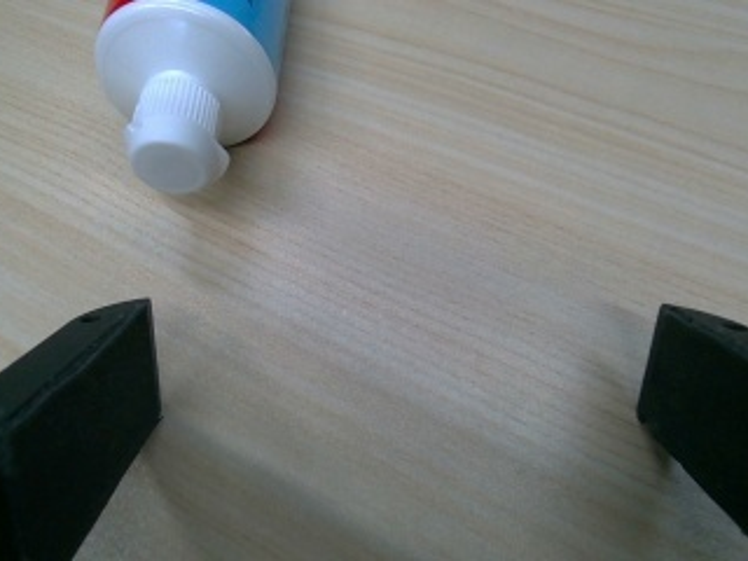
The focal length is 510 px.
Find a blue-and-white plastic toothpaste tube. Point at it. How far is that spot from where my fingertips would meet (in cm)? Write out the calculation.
Where the fingertips would meet: pixel (387, 310), depth ≈ 11.2 cm
Blue-and-white plastic toothpaste tube: pixel (188, 52), depth ≈ 10.2 cm
Ahead = object depth − fingertip depth = 10.2 − 11.2 = -1.0 cm
Right of the fingertips ≈ -4.1 cm
Down from the fingertips ≈ -5.3 cm
Straight-line distance = √(ahead² + right² + down²) = √((-1.0)² + (-4.1)² + (-5.3)²) = 6.8 cm
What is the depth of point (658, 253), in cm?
11.8
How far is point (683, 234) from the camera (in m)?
0.12
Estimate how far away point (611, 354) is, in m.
0.11
